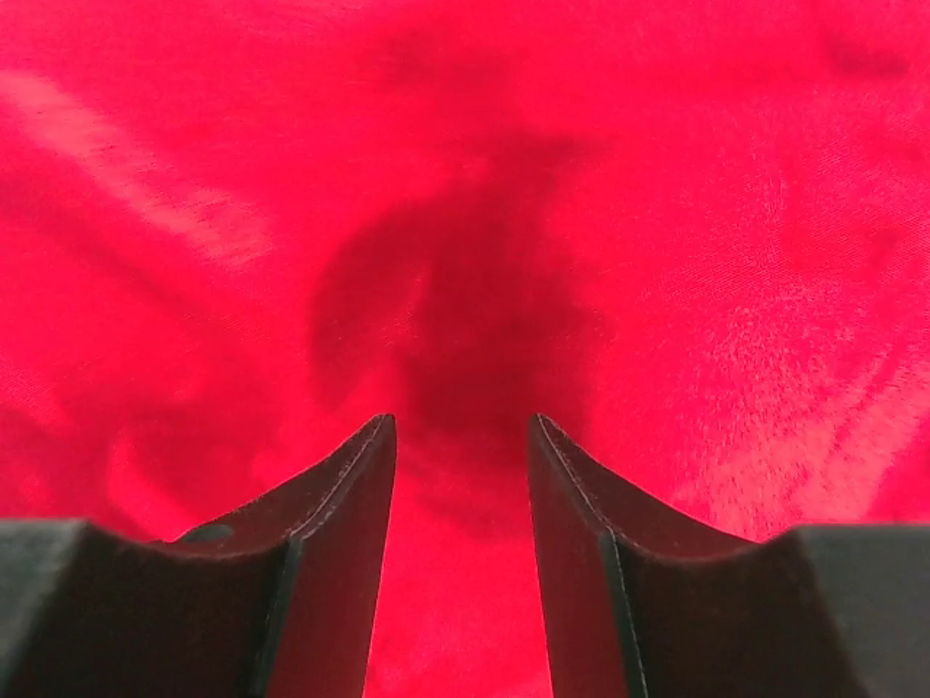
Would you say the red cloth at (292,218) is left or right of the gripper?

To line up with the red cloth at (292,218), the gripper must shift left.

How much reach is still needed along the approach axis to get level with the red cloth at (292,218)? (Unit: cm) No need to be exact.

The gripper's remaining advance to be level with the red cloth at (292,218) is 3 centimeters.

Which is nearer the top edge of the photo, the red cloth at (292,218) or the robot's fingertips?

The red cloth at (292,218) is nearer the top of the photo than the robot's fingertips.

